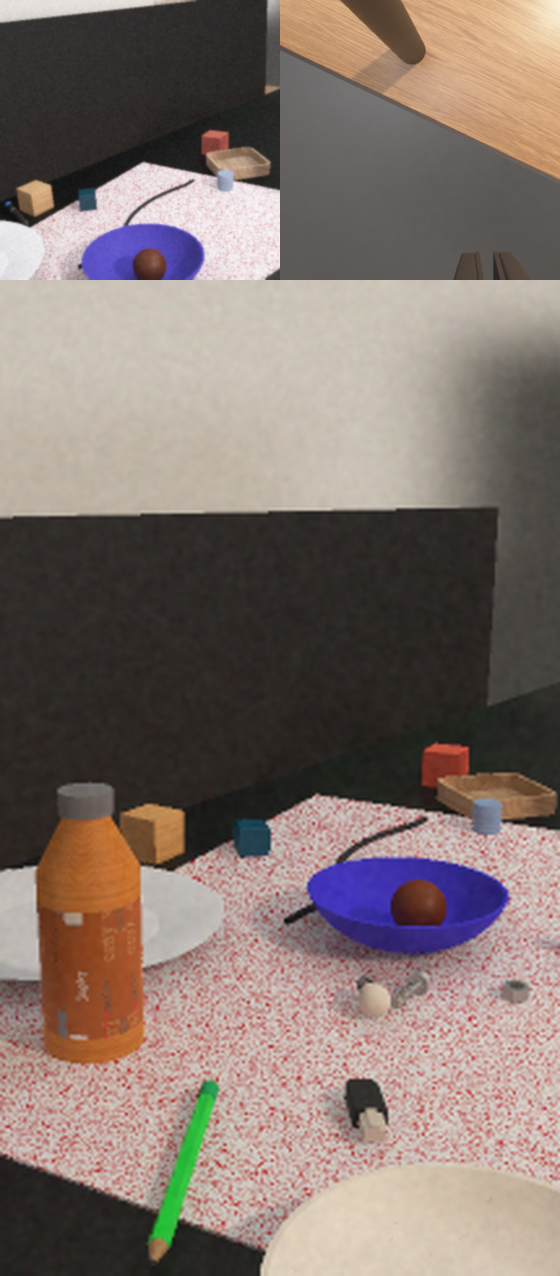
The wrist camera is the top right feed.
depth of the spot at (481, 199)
The spot at (481, 199) sits about 20.5 centimetres away.
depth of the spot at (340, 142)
The spot at (340, 142) sits about 21.5 centimetres away.
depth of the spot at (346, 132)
The spot at (346, 132) sits about 21.4 centimetres away.
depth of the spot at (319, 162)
The spot at (319, 162) sits about 21.7 centimetres away.
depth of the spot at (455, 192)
The spot at (455, 192) sits about 20.7 centimetres away.
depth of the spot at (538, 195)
The spot at (538, 195) sits about 20.0 centimetres away.
